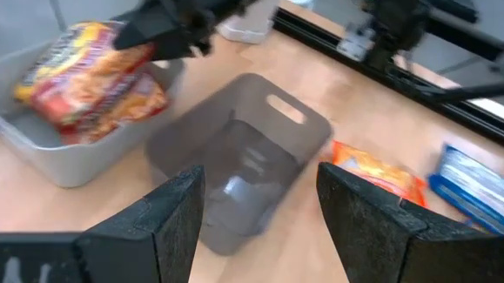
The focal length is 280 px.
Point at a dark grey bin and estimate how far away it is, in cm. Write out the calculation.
Location: (248, 165)
Opposite edges: (207, 98), (279, 202)
Apparent size = √((279 − 207)² + (202 − 98)²) = 126 px
Physical size ≈ 15.5 cm
Distance = focal length × physical size / apparent size = 280 × 15.5 / 126 = 34.4 cm
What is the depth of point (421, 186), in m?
0.39
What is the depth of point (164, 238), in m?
0.06
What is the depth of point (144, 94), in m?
0.32
